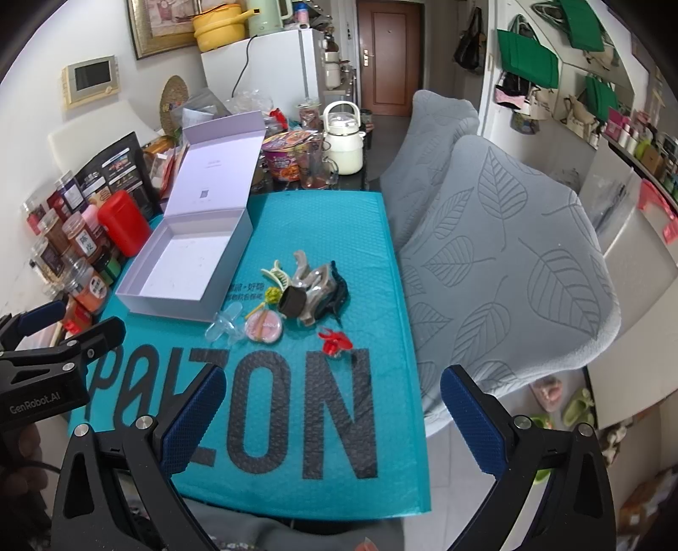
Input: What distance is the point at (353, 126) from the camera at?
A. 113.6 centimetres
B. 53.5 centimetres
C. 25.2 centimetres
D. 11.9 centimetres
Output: B
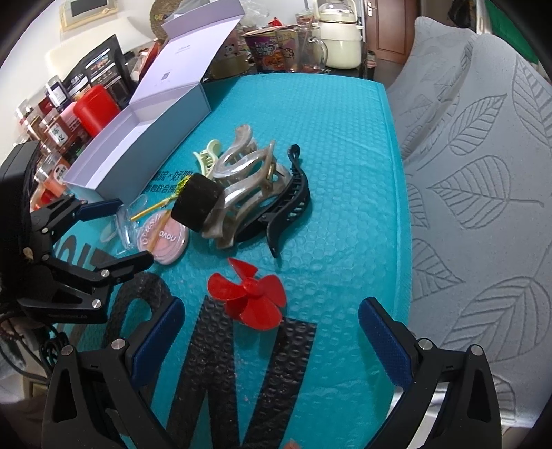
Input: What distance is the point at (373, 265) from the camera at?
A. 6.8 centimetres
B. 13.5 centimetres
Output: B
